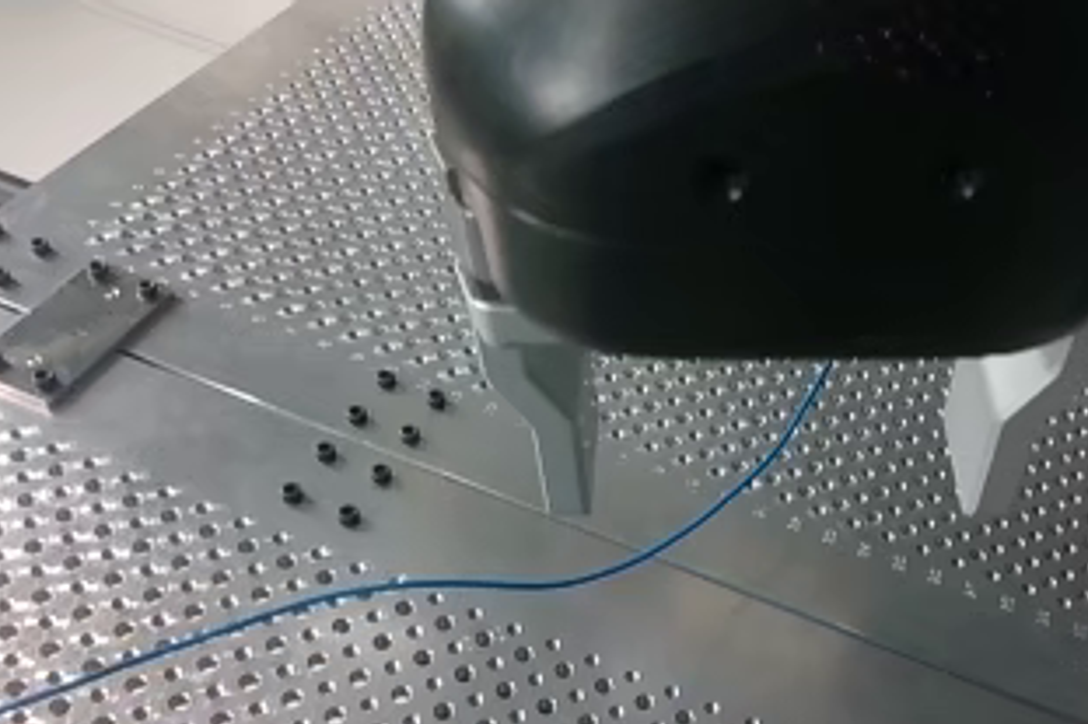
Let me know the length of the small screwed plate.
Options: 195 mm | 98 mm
98 mm
